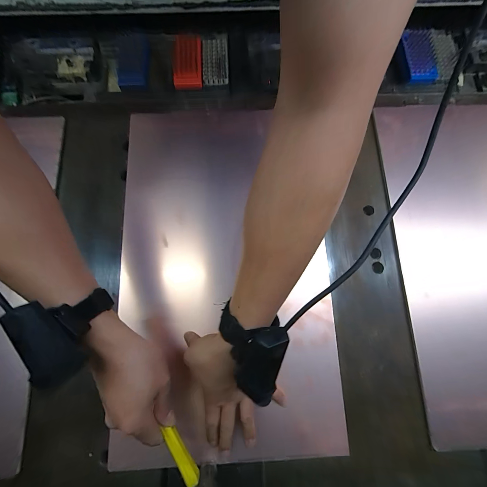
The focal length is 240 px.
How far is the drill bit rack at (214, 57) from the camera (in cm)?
49.0
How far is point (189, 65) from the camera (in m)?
0.465
